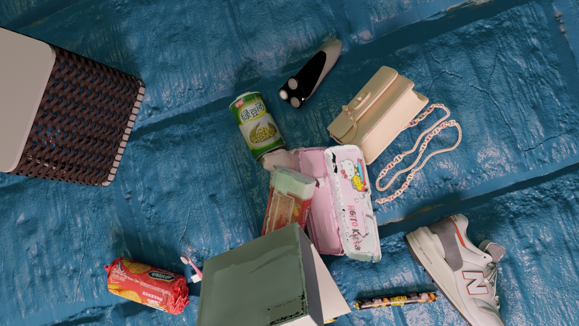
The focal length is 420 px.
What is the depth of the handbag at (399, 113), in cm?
75.5
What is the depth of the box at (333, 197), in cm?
71.9
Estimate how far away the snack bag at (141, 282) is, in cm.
81.4
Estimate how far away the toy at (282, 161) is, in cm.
77.9
